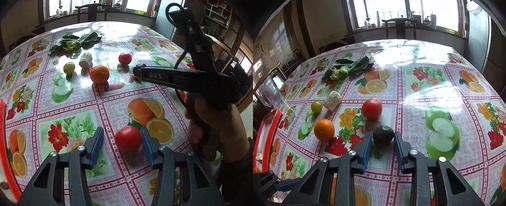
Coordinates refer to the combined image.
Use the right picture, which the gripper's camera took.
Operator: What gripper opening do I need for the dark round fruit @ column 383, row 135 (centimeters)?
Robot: 2.5 cm
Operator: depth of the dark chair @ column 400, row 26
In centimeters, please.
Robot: 87.8 cm
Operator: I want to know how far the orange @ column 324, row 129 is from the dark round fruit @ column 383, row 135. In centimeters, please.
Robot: 8.6 cm
